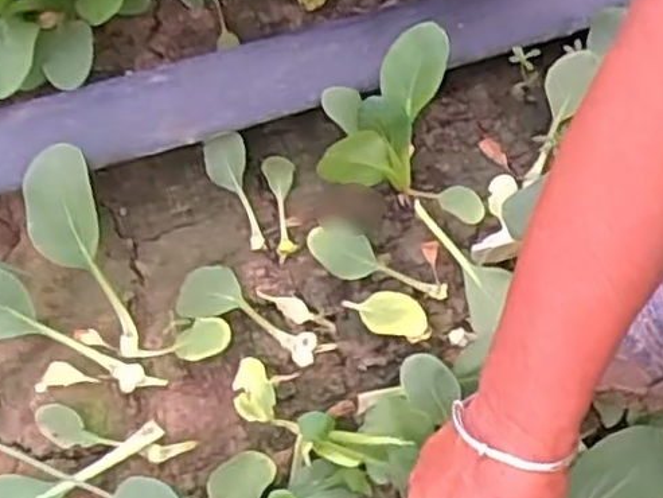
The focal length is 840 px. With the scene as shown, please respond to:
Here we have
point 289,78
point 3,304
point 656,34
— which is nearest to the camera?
point 656,34

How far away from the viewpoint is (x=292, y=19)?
658 millimetres

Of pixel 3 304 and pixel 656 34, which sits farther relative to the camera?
pixel 3 304

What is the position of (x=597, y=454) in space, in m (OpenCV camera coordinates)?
(0.162, 0.125, 0.500)

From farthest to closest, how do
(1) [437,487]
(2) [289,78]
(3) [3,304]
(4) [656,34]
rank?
1. (2) [289,78]
2. (3) [3,304]
3. (1) [437,487]
4. (4) [656,34]

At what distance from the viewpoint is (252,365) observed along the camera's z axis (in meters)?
0.53

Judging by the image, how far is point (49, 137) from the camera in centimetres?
57.3

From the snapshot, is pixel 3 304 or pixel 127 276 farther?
pixel 127 276

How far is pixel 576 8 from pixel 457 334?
258 millimetres

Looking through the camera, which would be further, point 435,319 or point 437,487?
point 435,319

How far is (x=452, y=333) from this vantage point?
56.2 cm

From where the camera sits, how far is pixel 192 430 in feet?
1.78

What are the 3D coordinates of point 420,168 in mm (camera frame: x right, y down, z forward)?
(65, -58, 612)

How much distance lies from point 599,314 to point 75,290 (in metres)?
0.37

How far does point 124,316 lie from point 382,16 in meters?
0.28

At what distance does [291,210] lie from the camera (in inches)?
23.80

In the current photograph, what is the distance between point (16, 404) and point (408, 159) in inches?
12.43

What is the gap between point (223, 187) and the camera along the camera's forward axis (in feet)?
2.00

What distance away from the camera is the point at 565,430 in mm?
388

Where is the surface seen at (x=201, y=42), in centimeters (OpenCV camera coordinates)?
(-9.9, -15.7, 65.5)

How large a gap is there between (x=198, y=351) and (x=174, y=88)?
18.2 centimetres

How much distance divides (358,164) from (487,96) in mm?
145

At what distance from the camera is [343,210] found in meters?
0.60
